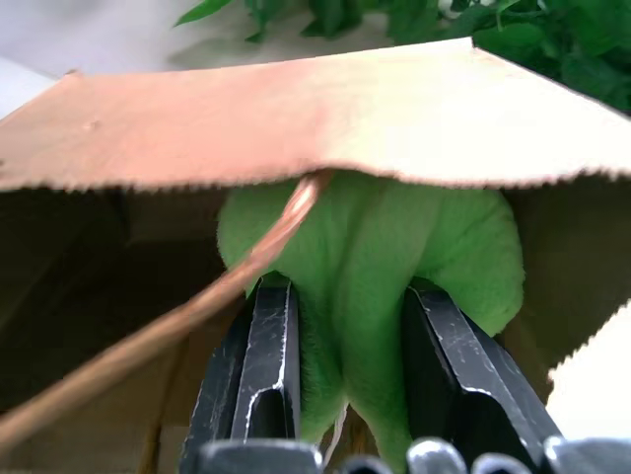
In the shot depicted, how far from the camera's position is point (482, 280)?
8.9cm

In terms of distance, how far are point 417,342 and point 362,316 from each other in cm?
1.3

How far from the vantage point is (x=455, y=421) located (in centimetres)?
6.1

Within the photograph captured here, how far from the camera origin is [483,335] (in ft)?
0.220

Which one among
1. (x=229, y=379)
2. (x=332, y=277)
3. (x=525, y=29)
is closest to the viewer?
(x=229, y=379)

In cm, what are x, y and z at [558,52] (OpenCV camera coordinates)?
(18.3, -13.7, 28.3)

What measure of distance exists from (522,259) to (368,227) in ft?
0.133

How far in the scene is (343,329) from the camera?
84 mm

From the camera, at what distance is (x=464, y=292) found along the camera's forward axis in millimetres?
89

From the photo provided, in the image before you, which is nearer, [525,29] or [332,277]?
[332,277]

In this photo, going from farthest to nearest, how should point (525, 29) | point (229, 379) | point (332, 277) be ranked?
point (525, 29) > point (332, 277) > point (229, 379)

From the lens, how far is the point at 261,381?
0.060 meters

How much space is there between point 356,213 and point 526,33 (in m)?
0.297

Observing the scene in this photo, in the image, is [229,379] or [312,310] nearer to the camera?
[229,379]

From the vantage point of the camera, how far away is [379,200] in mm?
74

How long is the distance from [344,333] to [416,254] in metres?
0.023

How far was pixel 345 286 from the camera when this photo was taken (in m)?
0.082

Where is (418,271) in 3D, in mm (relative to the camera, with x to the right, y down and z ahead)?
(24, 7, 85)

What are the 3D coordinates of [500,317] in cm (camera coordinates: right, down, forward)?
(4.5, 1.9, 9.1)

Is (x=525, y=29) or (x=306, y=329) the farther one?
(x=525, y=29)

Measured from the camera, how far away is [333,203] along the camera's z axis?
0.076 metres

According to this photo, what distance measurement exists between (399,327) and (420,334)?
0.040 feet
